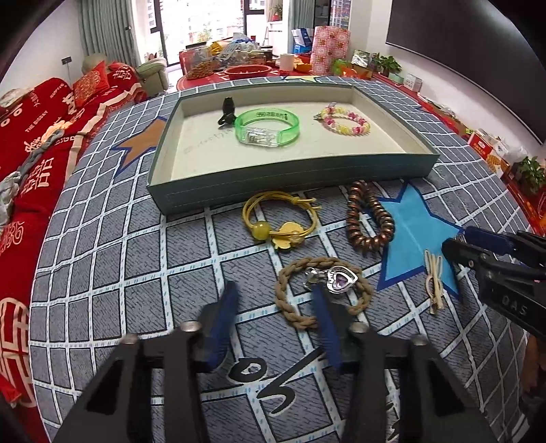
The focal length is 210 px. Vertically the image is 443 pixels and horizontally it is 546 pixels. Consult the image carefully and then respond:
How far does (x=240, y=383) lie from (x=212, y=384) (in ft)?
0.06

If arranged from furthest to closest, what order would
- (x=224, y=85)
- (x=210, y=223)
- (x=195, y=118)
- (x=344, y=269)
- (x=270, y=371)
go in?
(x=224, y=85) → (x=195, y=118) → (x=210, y=223) → (x=344, y=269) → (x=270, y=371)

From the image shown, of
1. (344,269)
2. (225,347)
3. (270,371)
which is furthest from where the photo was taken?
(344,269)

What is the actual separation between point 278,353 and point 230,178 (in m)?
0.12

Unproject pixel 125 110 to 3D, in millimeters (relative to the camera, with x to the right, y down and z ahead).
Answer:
(-350, -287, 334)

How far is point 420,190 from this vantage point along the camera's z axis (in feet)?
0.60

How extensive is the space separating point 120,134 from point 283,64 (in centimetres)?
94.2

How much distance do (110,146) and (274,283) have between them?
344 mm

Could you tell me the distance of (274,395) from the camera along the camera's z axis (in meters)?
0.09

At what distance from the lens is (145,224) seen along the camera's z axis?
0.16 m

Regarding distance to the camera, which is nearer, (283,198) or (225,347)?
(225,347)

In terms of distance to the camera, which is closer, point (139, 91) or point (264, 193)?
point (264, 193)

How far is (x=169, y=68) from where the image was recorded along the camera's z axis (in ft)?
9.42

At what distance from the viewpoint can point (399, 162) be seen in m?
0.17

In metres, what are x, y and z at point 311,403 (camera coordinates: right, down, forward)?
(0.021, 0.097, 0.089)

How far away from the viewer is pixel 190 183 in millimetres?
140

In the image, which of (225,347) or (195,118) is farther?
(195,118)

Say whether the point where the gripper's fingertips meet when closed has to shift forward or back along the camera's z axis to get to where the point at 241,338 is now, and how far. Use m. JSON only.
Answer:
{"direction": "back", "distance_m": 0.019}

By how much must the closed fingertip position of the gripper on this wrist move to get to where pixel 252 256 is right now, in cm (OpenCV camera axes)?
(-1.5, -1.9, 1.2)

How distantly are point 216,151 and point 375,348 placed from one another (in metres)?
0.22

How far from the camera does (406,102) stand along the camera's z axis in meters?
0.38

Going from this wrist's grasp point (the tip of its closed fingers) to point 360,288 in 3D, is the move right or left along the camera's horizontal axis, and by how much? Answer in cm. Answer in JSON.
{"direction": "right", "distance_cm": 5.4}

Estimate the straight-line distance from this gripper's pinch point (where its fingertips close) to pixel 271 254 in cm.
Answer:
2.4

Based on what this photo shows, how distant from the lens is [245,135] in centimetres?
20.7

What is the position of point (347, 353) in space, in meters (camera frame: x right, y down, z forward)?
(0.026, 0.044, 0.064)

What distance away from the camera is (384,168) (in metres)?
0.17

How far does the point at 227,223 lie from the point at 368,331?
12.3 cm
